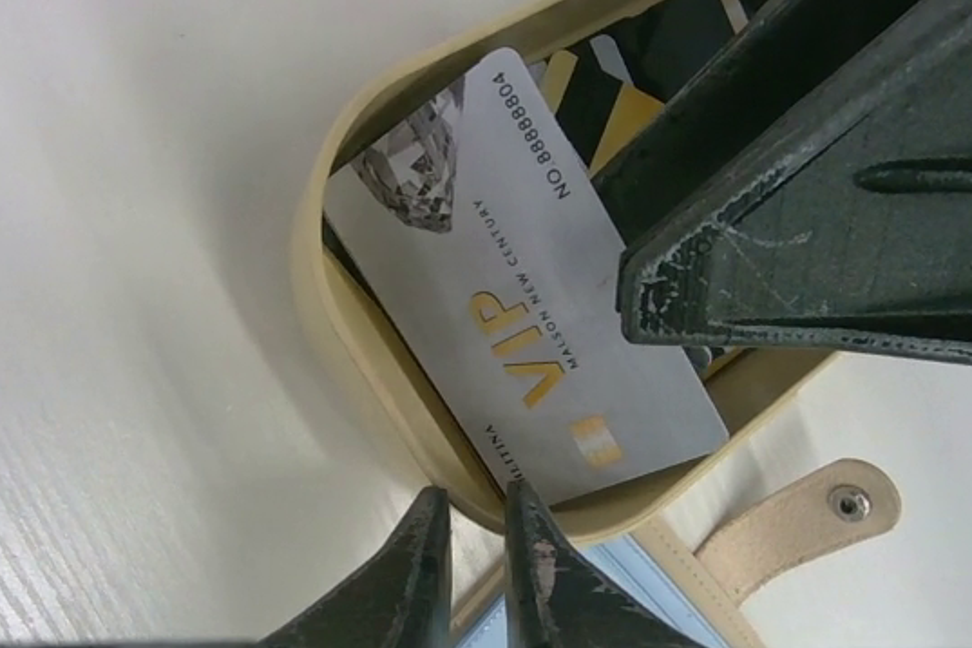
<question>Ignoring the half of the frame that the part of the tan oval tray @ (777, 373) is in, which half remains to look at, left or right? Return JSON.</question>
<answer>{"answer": "left"}</answer>
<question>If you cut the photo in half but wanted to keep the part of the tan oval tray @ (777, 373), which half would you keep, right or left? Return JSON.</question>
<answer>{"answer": "right"}</answer>
